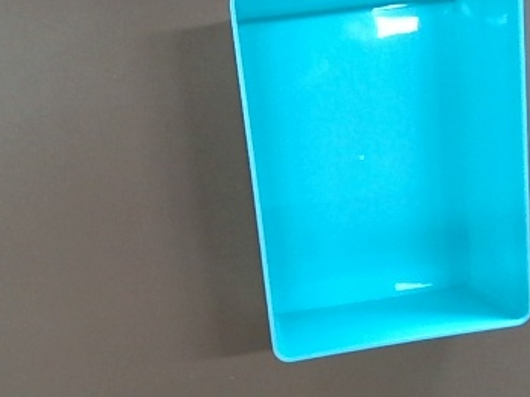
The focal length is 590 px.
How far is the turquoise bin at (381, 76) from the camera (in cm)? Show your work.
Real span ~ 25.2 cm
Opposite edges: (251, 174), (526, 141)
Apparent span = sqrt((526 - 251)**2 + (174 - 141)**2) = 277 px
Depth = focal length * real span / apparent span = 590 * 25.2 / 277 = 53.7 cm
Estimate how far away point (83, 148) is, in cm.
57.5
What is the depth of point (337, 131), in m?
0.591
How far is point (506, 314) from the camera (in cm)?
54.2
